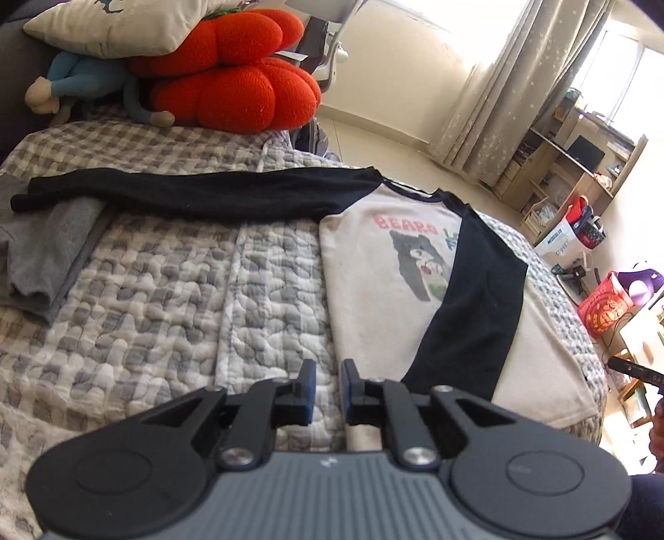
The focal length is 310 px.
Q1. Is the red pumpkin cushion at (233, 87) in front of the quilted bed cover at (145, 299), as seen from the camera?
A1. No

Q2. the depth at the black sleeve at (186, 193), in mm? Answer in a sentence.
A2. Its depth is about 306 millimeters.

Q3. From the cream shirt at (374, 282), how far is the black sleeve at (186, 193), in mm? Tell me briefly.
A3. approx 227 millimeters

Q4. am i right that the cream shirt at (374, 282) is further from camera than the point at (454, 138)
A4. No

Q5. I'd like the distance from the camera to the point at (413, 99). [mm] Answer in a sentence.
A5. I'd say 1989 millimeters.

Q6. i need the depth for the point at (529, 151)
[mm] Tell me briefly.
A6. Looks like 1946 millimeters.

